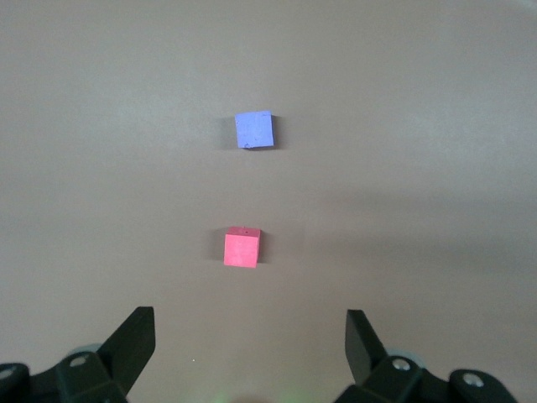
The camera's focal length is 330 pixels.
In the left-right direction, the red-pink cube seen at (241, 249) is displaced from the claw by 1.8 inches to the left.
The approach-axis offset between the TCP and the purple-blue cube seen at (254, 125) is 16.0 inches.
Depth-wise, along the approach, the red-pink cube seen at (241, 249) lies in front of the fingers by 16.8 inches.
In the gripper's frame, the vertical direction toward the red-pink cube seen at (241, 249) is down.
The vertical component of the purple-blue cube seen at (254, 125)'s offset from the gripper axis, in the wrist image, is 6.4 inches up.
